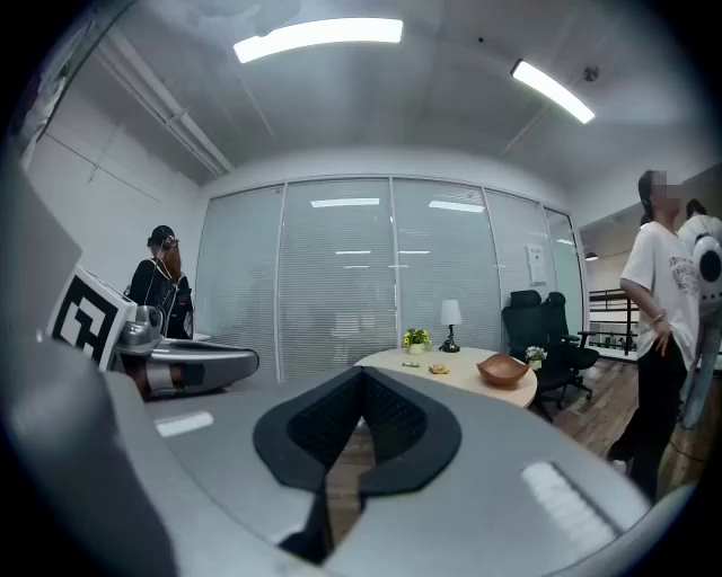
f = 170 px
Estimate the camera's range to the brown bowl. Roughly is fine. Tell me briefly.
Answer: About 0.6 m from the camera.
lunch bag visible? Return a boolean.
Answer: false
